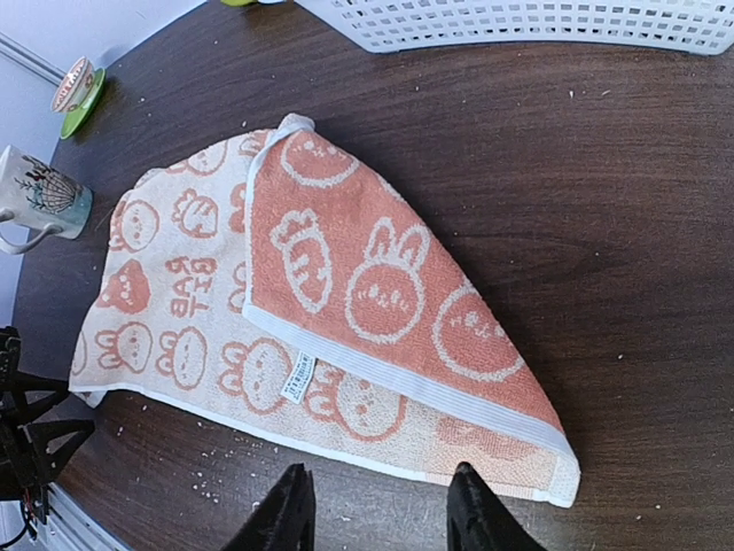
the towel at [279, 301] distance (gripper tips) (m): 0.163
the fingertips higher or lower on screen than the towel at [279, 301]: lower
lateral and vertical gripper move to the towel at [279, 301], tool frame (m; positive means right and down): (-0.061, 0.025)
